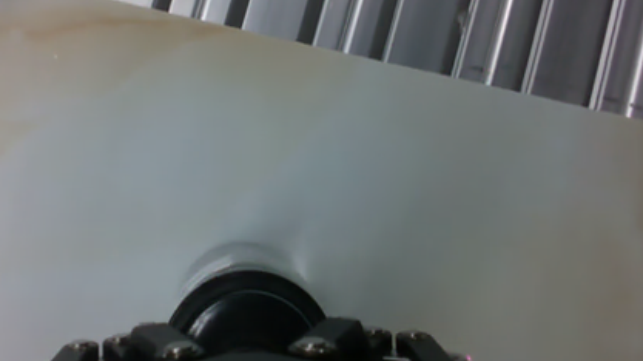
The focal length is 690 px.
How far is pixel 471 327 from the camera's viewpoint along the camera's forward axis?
383 mm

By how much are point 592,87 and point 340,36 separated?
143mm

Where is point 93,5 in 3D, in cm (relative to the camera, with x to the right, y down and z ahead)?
(-12.1, -9.3, 35.6)

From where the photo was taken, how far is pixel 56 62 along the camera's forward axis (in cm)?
35.2

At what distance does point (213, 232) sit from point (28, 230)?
95 millimetres

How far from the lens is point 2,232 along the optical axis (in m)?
0.347

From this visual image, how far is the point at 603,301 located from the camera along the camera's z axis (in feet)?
1.293

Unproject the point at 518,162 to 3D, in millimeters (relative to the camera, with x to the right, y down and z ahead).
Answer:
(106, -10, 389)

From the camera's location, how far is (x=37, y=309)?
34.9cm

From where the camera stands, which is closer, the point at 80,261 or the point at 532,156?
the point at 80,261

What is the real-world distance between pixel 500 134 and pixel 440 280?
85 millimetres

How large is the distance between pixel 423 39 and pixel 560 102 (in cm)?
8.3

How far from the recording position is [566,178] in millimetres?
393

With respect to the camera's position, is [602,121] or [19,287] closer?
[19,287]

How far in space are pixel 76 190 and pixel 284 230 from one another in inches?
4.35

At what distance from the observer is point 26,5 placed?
1.150 feet

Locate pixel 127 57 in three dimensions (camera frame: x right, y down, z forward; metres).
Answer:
(-0.103, -0.065, 0.358)

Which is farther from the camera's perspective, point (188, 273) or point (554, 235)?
point (554, 235)

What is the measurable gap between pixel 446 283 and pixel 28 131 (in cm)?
23.3

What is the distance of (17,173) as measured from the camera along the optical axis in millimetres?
348

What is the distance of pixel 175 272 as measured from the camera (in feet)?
1.180
